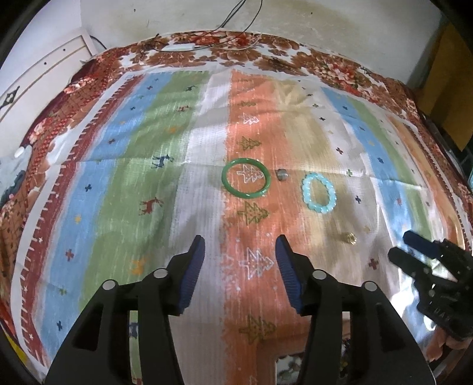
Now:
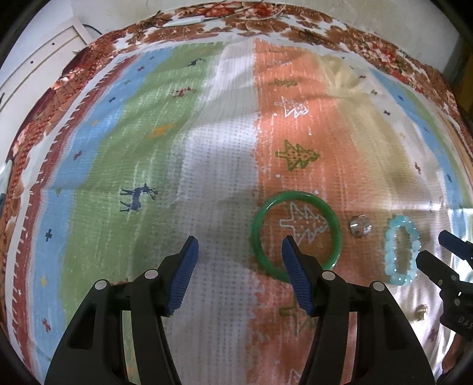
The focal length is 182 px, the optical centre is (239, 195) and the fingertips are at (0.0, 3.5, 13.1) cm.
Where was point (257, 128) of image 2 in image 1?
[227, 130]
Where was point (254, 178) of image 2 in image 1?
[224, 153]
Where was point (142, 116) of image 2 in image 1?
[159, 121]
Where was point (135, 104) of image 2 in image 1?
[153, 113]
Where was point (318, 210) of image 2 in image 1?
[258, 168]
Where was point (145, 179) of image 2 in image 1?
[167, 152]
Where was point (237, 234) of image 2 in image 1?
[215, 176]
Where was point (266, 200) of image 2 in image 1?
[230, 163]
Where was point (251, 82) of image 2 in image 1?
[226, 103]
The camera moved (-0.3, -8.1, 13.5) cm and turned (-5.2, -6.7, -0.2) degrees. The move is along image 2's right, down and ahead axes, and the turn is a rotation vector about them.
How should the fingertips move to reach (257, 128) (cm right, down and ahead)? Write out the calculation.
Match in image 1: (227, 130)
Lens distortion: too large to triangulate
Estimated depth ≈ 17.5 cm
Right of the camera ≈ 1.8 cm
Down from the camera ≈ -6.7 cm
From the fingertips = (right, down, depth) - fingertips = (1.8, -6.7, 17.5) - (0.0, 3.5, 13.1) = (1.8, -10.2, 4.4) cm
Between the fingers? no
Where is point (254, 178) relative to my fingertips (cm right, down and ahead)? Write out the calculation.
Match in image 1: (224, 153)
Lens distortion: small
With the camera's turn undone = (224, 153) rotated by (5.2, 6.7, 0.2) degrees = (245, 135)
Disparity in y = 135 - 178 = -43 px
Pixels from centre = 135 - 195 = -60 px
Depth = (focal length * move down - pixels from centre * move ahead) / disparity = (182 * (-8.1) - (-60) * 13.5) / (-43) = (-1474.2 - (-810)) / (-43) = -664.2 / (-43) = 15.4 cm
Right of the camera = (x - centre x) * depth / focal length = (254 - 239) * 15.4 / 182 = 1.3 cm
Down from the camera = (y - centre y) * depth / focal length = (178 - 195) * 15.4 / 182 = -1.4 cm
From the fingertips = (right, down, depth) - fingertips = (1.3, -1.4, 15.4) - (0.0, 3.5, 13.1) = (1.3, -4.9, 2.3) cm
Between the fingers? no
